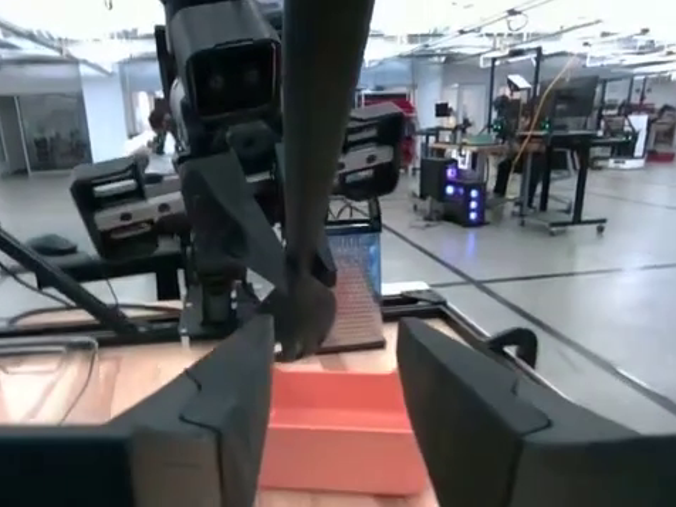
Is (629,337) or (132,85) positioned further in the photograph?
(132,85)

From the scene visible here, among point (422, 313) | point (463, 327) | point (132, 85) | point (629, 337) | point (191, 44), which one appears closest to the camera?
point (191, 44)

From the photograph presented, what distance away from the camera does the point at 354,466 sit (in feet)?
1.328

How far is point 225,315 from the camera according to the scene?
70.6cm

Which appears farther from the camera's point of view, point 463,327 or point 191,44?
point 463,327

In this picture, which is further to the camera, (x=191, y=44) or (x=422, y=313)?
(x=422, y=313)

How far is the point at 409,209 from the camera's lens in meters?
5.599

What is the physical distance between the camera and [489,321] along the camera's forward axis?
2.802 m

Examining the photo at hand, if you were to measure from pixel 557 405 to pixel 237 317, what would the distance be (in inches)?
26.81

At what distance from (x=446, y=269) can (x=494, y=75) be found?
8.979 feet

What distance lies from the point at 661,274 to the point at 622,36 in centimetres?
303.5

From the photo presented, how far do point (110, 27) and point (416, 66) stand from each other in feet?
10.707

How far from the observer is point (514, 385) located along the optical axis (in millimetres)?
73

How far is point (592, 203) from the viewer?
18.214 ft

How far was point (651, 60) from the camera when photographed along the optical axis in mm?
5299

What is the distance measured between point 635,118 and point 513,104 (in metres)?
1.980

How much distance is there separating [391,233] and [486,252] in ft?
3.140

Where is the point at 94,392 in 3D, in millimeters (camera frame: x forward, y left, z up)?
(556, 307, -176)

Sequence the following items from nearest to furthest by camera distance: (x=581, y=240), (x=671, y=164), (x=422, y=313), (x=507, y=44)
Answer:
1. (x=422, y=313)
2. (x=581, y=240)
3. (x=507, y=44)
4. (x=671, y=164)

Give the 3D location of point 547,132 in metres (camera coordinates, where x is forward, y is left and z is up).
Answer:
(4.406, -1.886, 1.096)

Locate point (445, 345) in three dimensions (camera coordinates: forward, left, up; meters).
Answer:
(0.089, -0.020, -0.017)

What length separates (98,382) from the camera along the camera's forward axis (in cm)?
57.8

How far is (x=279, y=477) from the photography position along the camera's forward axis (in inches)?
16.55
